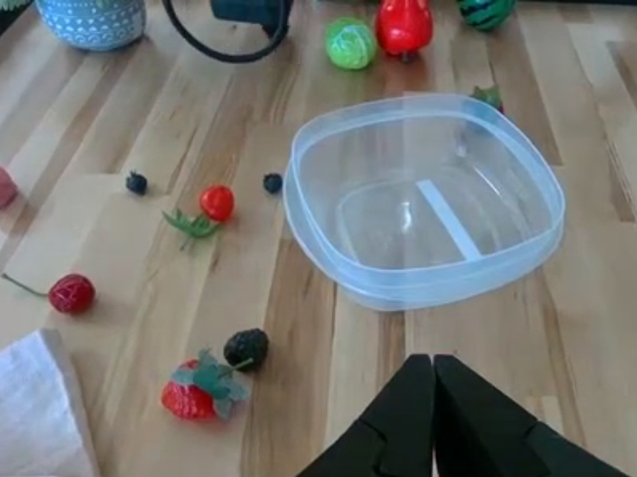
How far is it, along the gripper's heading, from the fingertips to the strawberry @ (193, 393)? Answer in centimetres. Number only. 14.2
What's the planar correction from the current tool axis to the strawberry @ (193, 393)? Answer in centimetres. left by 11.7 and down by 8.9
